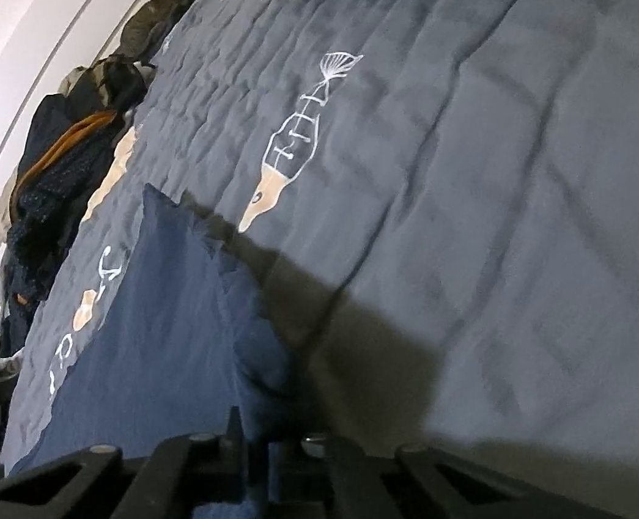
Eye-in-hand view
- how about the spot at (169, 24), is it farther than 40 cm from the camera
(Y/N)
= Y.
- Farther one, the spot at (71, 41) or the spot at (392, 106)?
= spot at (71, 41)
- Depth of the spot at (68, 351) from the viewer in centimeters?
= 49.1
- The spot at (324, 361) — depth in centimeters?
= 18.2
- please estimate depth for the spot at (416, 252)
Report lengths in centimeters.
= 16.8
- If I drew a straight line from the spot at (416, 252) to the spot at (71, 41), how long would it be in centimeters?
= 174.3
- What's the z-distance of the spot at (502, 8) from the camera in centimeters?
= 18.5
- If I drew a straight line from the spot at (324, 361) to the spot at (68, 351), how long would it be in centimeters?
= 44.3
